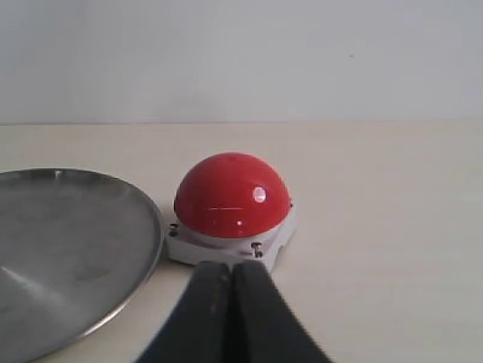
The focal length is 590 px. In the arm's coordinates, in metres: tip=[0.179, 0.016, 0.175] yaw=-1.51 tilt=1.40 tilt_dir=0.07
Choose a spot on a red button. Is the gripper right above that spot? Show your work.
Red button: at (231, 196)
Where the gripper would land: below the picture
Error right in the picture ≈ -0.003 m
Error up in the picture ≈ 0.280 m
Picture right, in the arm's axes = (cos(yaw), sin(yaw)) = (cos(-1.51), sin(-1.51)) = (0.061, -0.998)
Picture up, in the arm's axes = (-sin(yaw), cos(yaw)) = (0.998, 0.061)
Move = error right × picture right + error up × picture up = -0.003 × (0.061, -0.998) + 0.280 × (0.998, 0.061) = (0.279, 0.020) m
Target = tip + move = (0.179, 0.016) + (0.279, 0.020) = (0.458, 0.036) m
Distance to move = √(0.279² + 0.020²) = 0.280 m
Lined up (within 0.02 m)? 0.280 ≥ 0.02, so no
